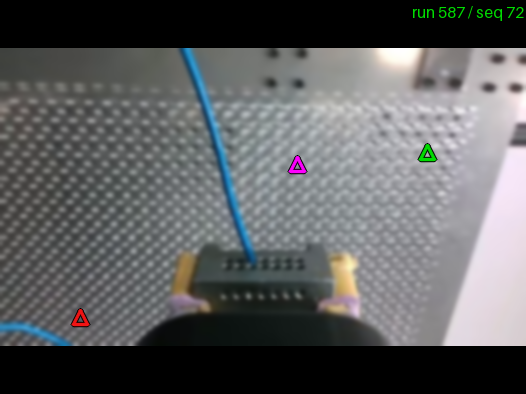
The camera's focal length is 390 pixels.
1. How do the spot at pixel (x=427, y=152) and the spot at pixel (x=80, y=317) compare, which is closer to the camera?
spot at pixel (x=427, y=152)
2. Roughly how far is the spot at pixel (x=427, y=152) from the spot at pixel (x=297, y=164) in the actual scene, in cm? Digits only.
15.4
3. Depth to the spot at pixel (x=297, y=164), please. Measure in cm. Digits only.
47.5
